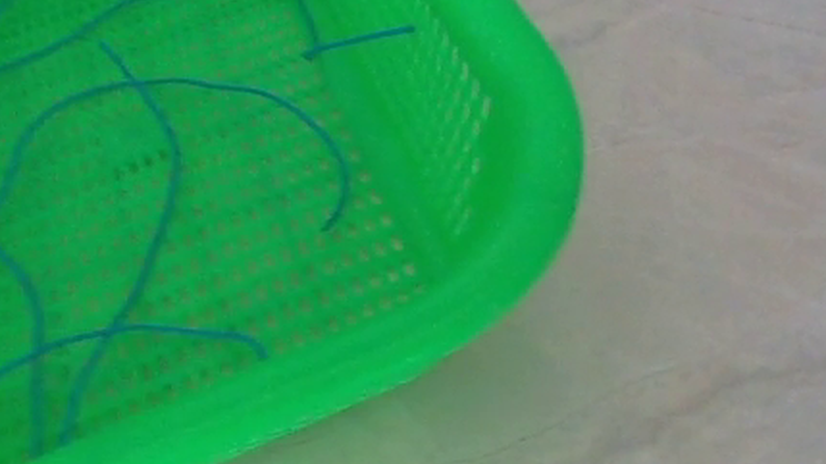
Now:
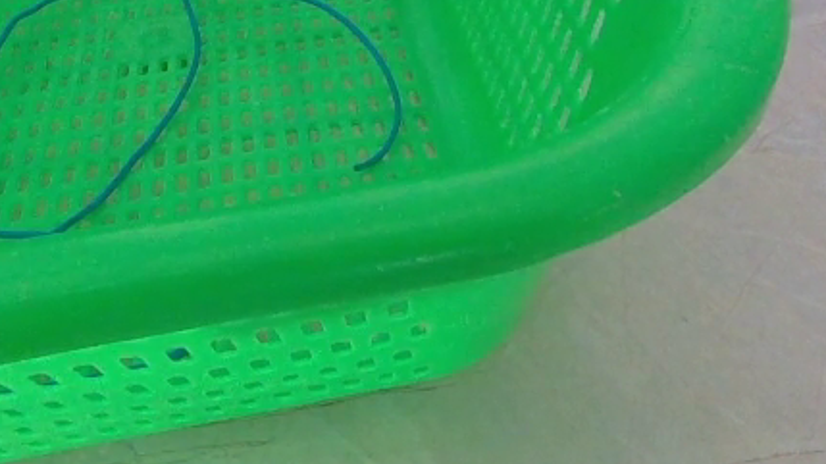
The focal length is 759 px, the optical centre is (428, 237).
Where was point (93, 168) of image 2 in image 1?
[121, 262]
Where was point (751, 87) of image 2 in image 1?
[560, 207]
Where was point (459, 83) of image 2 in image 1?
[384, 137]
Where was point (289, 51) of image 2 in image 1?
[245, 128]
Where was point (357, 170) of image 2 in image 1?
[323, 230]
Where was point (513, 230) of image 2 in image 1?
[440, 332]
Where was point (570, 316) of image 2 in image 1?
hidden
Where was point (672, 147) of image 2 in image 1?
[519, 260]
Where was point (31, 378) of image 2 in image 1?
[171, 451]
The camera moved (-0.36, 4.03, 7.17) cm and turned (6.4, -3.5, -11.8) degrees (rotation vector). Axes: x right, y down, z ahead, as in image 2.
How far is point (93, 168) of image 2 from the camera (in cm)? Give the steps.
In image 1: (121, 262)
Lens distortion: small
Without the rotation = (121, 262) rotated by (-6.4, 3.5, 11.8) degrees = (165, 288)
Shift in y = 288 - 168 = 120 px
Pixels from centre = 288 - 237 = 51 px
Depth = (focal length × move down - pixels from centre × move ahead) / shift = (759 × 4.03 - 51 × 7.17) / 120 = (3058.77 - 365.67) / 120 = 2693.1 / 120 = 22.4 cm
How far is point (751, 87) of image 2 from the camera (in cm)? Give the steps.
In image 1: (560, 207)
Lens distortion: small
Without the rotation = (560, 207) rotated by (-6.4, 3.5, 11.8) degrees = (603, 324)
Shift in y = 324 - 87 = 237 px
Pixels from centre = 324 - 237 = 87 px
Depth = (focal length × move down - pixels from centre × move ahead) / shift = (759 × 4.03 - 87 × 7.17) / 237 = (3058.77 - 623.79) / 237 = 2434.98 / 237 = 10.3 cm
